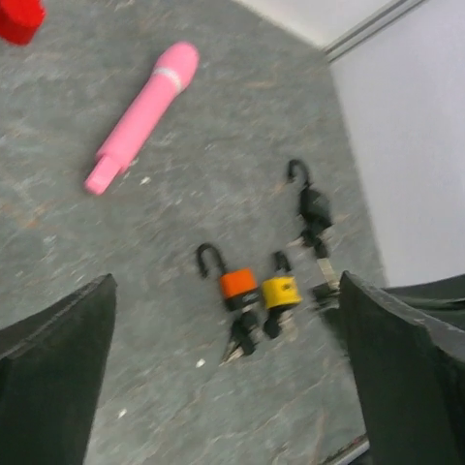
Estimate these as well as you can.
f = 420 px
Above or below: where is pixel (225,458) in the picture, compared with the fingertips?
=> Below.
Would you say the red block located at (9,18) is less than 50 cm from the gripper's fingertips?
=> Yes.
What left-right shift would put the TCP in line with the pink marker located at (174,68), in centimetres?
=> Left: 6.5 cm.
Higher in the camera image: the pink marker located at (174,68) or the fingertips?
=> The pink marker located at (174,68).
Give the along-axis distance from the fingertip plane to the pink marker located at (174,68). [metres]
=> About 0.371 m.
